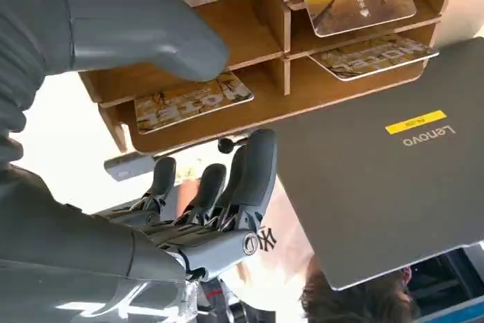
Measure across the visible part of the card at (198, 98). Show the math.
Physical span ≈ 6.0 cm
Edges: (137, 117), (244, 84)
Span in pixels = √((244 − 137)² + (117 − 84)²) = 112 px
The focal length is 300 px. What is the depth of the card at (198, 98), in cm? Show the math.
Distance = focal length × physical span ÷ span in pixels = 300 × 6.0 ÷ 112 = 16.1 cm
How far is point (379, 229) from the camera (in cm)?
28.5
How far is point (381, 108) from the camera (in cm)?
37.1
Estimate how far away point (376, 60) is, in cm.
15.1
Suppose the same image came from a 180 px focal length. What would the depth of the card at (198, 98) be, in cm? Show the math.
Distance = focal length × physical span ÷ span in pixels = 180 × 6.0 ÷ 112 = 9.6 cm
